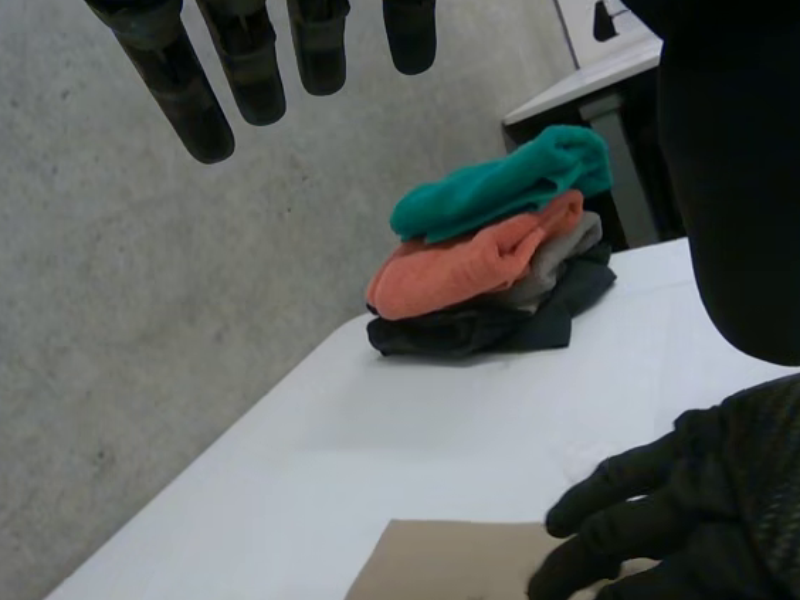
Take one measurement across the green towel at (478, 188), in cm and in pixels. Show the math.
True size ≈ 24.1 cm
Edges: (391, 214), (606, 151)
Size in the image = √((606 - 391)² + (214 - 151)²) = 224 px
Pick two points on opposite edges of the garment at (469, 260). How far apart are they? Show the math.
True size ≈ 24.3 cm
Edges: (368, 293), (573, 227)
Size in the image = √((573 - 368)² + (293 - 227)²) = 215 px
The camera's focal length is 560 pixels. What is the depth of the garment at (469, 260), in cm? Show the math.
Depth = focal length · true size / size in the image = 560 · 24.3 / 215 = 63.3 cm
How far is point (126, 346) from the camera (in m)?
0.641
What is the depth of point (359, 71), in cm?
113.6
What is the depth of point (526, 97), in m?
1.949
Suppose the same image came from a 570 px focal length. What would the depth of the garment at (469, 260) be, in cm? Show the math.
Depth = focal length · true size / size in the image = 570 · 24.3 / 215 = 64.4 cm
